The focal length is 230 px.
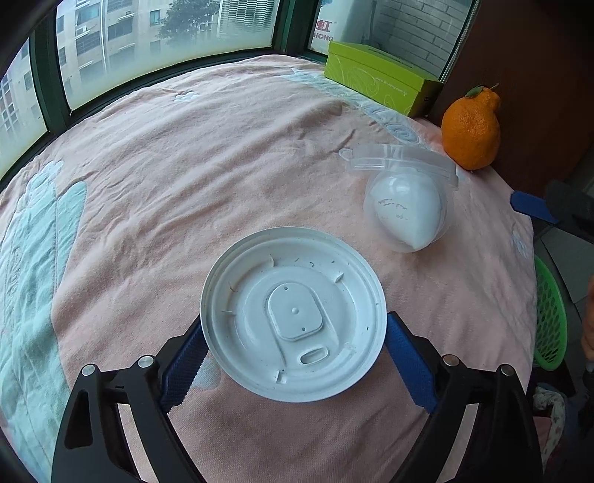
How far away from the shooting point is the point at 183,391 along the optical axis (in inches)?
2.82

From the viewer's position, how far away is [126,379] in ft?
0.18

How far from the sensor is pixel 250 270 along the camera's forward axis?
0.12m

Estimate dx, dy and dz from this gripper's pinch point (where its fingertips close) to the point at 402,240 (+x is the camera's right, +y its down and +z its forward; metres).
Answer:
(0.069, -0.042, 0.005)

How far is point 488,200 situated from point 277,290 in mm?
333

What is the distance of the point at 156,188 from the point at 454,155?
38.8 centimetres

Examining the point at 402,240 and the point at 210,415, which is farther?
the point at 402,240

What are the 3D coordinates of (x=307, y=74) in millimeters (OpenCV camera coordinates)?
(23, -375, 373)

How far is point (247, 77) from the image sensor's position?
12.40 inches

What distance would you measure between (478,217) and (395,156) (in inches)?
7.12

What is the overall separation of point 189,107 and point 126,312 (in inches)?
10.38

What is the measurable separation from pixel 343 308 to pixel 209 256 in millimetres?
87

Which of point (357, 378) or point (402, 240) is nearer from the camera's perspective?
point (357, 378)

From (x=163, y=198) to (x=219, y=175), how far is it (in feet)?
0.17

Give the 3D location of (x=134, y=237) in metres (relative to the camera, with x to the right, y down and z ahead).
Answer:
(-0.116, -0.011, 0.134)

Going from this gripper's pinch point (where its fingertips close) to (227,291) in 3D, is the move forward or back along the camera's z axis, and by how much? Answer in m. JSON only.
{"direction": "back", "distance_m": 0.019}

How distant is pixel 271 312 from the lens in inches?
4.29

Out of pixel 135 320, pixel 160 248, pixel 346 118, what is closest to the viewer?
pixel 135 320

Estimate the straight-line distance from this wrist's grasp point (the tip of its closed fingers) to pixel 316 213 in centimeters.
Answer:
7.7

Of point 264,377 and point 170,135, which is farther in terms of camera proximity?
point 170,135

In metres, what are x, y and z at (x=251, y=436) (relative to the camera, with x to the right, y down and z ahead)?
(-0.023, 0.097, 0.090)

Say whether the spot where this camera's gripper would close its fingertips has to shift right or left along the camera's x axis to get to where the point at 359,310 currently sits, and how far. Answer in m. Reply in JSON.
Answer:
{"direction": "right", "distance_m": 0.032}

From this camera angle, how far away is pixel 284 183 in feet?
0.59

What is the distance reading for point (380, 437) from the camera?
0.311 ft

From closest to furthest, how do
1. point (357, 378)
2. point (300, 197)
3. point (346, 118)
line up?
point (357, 378) < point (300, 197) < point (346, 118)

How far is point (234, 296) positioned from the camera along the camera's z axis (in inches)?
4.42

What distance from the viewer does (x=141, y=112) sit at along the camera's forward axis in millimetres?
225
